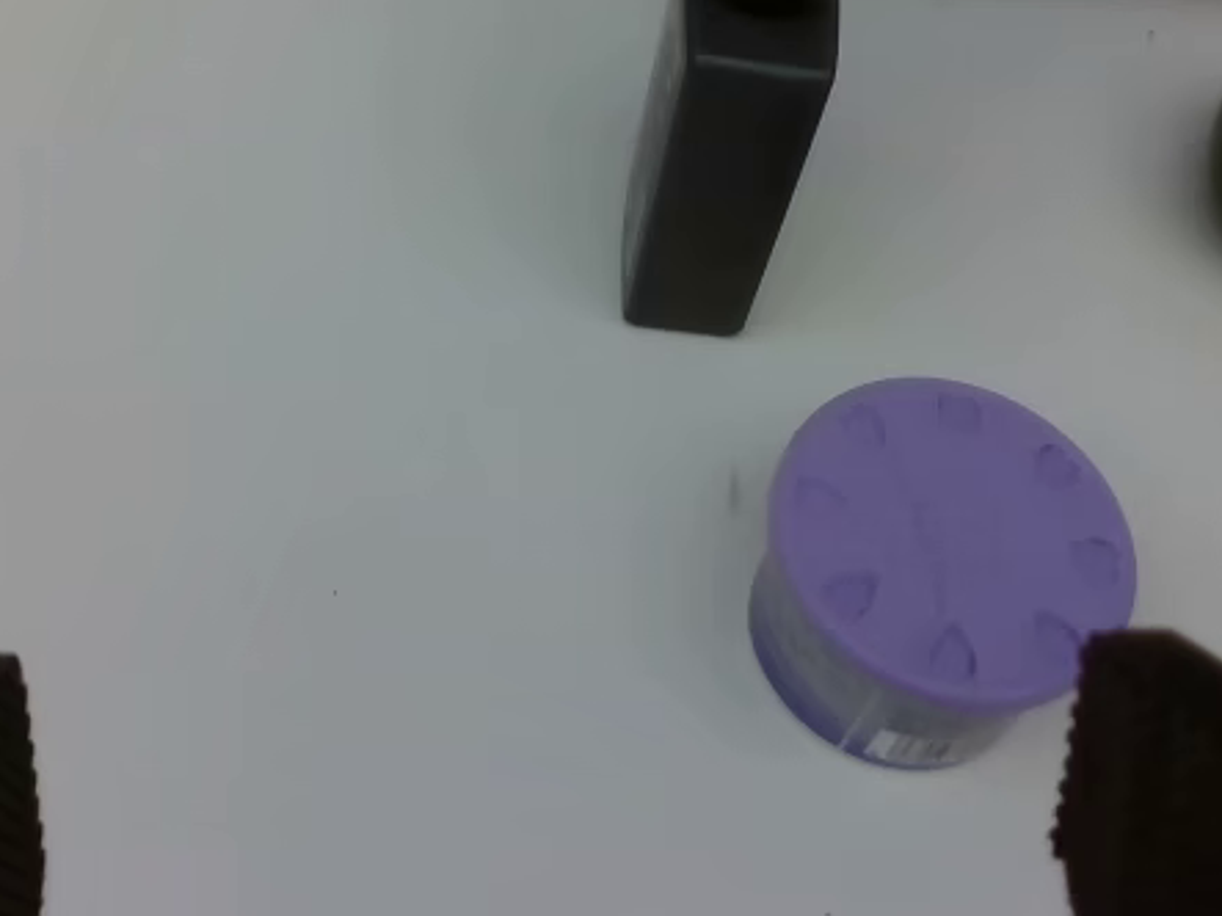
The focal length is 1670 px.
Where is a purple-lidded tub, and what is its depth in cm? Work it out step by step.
Pixel: (950, 544)
Opposite edges: (790, 703), (1059, 434)
Apparent size = sqrt((1059 - 790)**2 + (703 - 434)**2) = 380 px
True size ~ 8.4 cm
Depth = focal length * true size / apparent size = 1670 * 8.4 / 380 = 36.9 cm
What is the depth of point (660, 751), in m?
0.374
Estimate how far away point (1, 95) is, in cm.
47.5
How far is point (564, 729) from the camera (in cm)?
37.5
